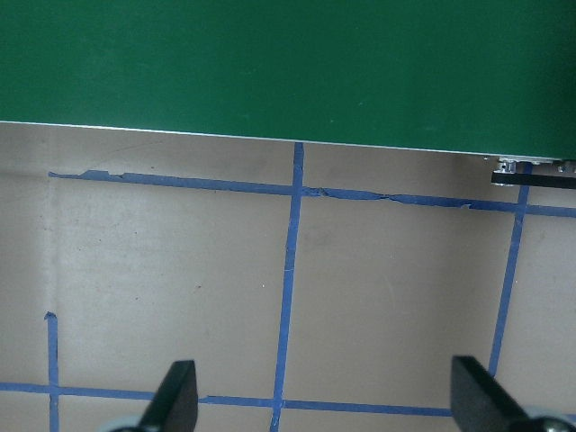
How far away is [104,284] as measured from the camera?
444 millimetres

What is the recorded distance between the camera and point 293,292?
0.45 metres

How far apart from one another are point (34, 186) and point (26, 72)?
0.430 ft

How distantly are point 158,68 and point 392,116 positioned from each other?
196mm

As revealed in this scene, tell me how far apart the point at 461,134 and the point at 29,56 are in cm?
36.1

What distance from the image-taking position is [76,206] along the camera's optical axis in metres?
0.43

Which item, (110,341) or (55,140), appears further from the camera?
(110,341)

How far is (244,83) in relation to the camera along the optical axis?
1.127 feet

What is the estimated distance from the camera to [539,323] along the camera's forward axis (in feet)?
1.53

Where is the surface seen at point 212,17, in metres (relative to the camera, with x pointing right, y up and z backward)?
(-0.062, 0.160, -0.336)

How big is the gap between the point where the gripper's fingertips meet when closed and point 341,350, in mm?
321

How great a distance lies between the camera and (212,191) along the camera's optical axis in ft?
1.41

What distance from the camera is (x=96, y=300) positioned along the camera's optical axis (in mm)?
447

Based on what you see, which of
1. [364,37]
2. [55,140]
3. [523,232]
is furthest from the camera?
[523,232]

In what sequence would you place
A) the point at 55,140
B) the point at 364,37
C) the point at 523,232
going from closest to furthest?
the point at 364,37 < the point at 55,140 < the point at 523,232

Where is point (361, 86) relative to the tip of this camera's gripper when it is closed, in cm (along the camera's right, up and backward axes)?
(4.7, 16.5, -18.6)

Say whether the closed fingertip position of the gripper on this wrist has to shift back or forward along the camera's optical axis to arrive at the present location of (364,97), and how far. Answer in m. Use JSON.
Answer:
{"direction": "forward", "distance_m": 0.187}

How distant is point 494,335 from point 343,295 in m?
0.18

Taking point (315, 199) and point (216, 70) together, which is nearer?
point (216, 70)

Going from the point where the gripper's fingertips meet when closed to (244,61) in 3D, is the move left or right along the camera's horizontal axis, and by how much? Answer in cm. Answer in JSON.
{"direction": "left", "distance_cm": 4.9}

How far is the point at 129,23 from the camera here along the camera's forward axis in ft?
1.10

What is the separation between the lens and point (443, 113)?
35.1cm

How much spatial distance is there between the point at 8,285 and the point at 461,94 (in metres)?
0.48

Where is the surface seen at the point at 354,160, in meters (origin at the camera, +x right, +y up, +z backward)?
(0.066, 0.057, -0.429)

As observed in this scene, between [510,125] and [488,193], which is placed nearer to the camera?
[510,125]

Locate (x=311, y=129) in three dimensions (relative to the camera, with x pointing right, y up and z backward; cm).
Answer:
(1.8, 7.2, -34.9)

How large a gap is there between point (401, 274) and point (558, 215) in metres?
0.18
